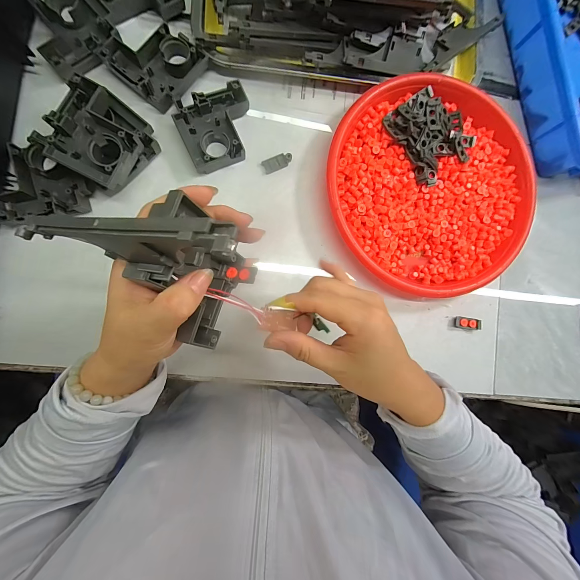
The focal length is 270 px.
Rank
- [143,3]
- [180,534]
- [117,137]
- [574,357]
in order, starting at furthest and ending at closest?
1. [574,357]
2. [143,3]
3. [117,137]
4. [180,534]

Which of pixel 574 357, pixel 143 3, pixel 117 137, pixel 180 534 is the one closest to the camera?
pixel 180 534

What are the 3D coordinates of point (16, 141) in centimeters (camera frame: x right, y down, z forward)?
(-28.2, -15.3, 27.7)

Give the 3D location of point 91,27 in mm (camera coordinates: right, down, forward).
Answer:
(-215, -284, 290)

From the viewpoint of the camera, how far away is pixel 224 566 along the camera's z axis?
5.86 inches

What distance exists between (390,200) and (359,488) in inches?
11.21

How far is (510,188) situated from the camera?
33.6 centimetres

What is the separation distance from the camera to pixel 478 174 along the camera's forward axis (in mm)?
331

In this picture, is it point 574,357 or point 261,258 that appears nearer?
point 261,258

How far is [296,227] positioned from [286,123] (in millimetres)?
123

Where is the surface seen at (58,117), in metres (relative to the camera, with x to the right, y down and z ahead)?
(-0.213, -0.159, 0.248)

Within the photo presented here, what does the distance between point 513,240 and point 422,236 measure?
4.46 inches

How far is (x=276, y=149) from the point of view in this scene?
1.028ft

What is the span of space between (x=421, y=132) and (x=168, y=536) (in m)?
0.42

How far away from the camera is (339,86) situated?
330 millimetres

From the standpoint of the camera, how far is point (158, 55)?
0.29 metres

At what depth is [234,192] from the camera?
0.31 m

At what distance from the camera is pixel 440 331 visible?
1.119 ft

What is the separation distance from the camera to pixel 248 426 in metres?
0.24

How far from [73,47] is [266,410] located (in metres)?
0.43

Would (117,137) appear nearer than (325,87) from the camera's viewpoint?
Yes

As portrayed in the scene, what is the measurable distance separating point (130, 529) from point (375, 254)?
30.5 centimetres

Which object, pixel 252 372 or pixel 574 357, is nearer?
pixel 252 372
